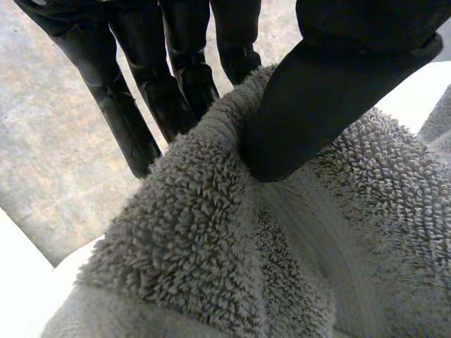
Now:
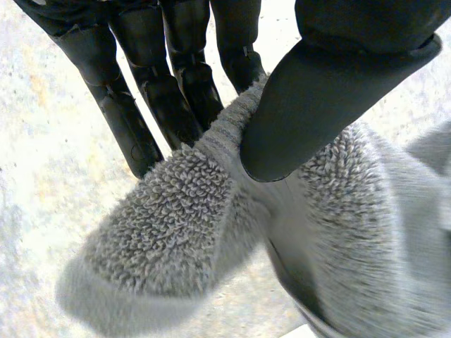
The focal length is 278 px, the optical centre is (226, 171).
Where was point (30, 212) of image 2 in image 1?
[5, 94]
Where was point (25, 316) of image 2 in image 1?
[28, 169]
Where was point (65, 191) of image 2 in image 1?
[28, 76]
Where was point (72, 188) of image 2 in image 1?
[33, 73]
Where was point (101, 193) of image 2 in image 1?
[59, 76]
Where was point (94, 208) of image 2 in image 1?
[56, 88]
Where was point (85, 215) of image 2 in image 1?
[51, 94]
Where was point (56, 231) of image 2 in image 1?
[31, 108]
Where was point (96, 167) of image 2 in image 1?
[49, 54]
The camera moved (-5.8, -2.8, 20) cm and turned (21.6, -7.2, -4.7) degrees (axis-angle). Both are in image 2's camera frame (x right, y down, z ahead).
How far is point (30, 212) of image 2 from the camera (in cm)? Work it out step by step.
In image 1: (5, 94)
Lens distortion: small
Without the rotation = (5, 94) rotated by (-21.6, 7.2, 4.7) degrees = (66, 188)
Shift in x = 66 - 30 = 36 px
Pixels from centre = 66 - 226 = -160 px
Depth = (focal length * move right - pixels from centre * move ahead) / shift = (278 * (-5.8) - (-160) * 20) / 36 = (-1612.4 - (-3200)) / 36 = 1587.6 / 36 = 44.1 cm
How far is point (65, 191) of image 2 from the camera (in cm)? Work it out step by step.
In image 1: (28, 76)
Lens distortion: small
Without the rotation = (28, 76) rotated by (-21.6, 7.2, 4.7) degrees = (89, 175)
Shift in x = 89 - 65 = 24 px
Pixels from centre = 89 - 226 = -137 px
Depth = (focal length * move right - pixels from centre * move ahead) / shift = (278 * (-5.8) - (-137) * 20) / 24 = (-1612.4 - (-2740)) / 24 = 1127.6 / 24 = 47.0 cm
